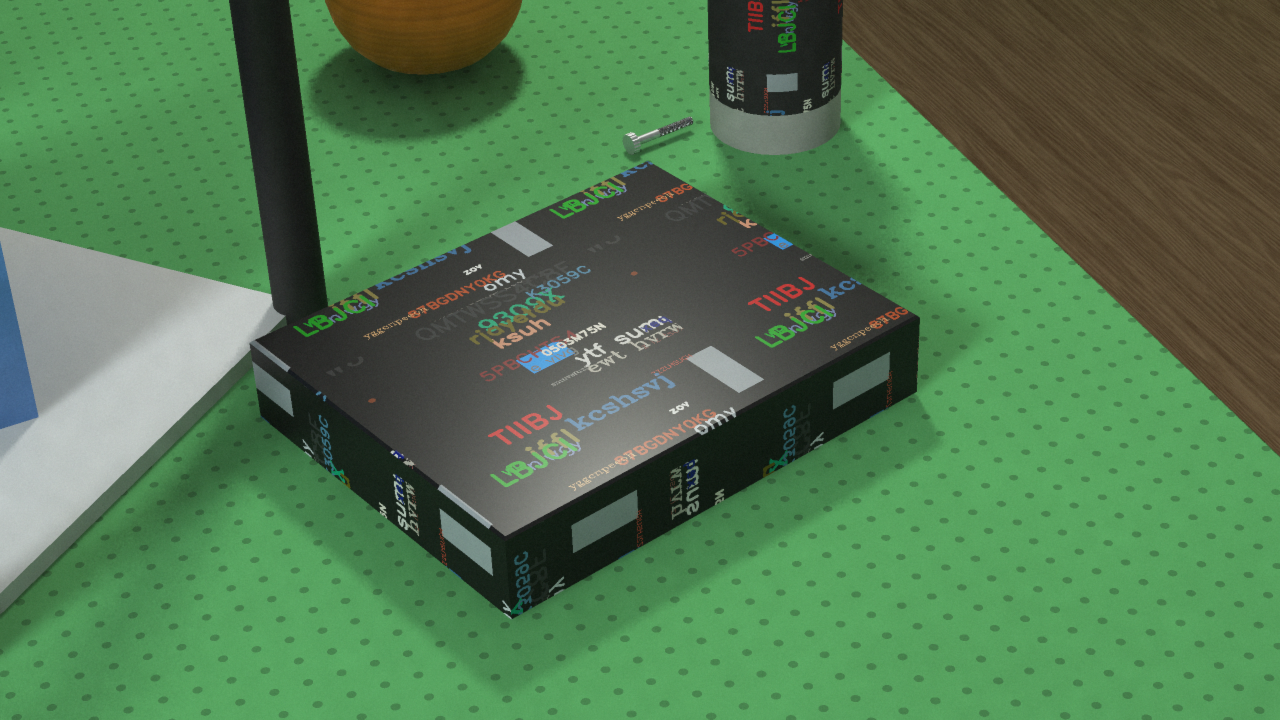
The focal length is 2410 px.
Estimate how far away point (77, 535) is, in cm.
65.3
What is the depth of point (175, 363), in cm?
70.9
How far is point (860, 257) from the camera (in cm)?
75.5
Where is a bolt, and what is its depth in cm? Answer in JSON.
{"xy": [636, 141], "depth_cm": 80.8}
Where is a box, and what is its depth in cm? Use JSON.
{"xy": [583, 380], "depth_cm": 65.8}
